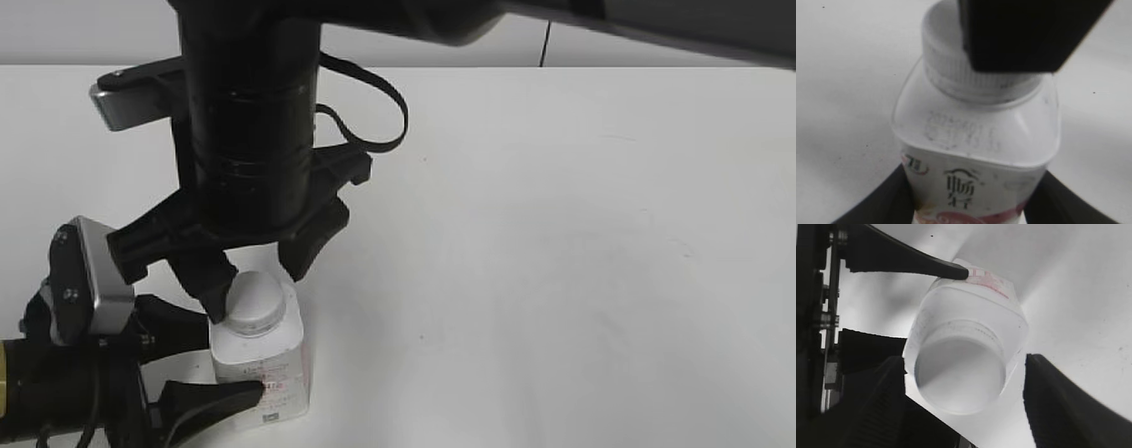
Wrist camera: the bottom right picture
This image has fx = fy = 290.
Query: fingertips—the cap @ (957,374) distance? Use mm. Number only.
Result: 6
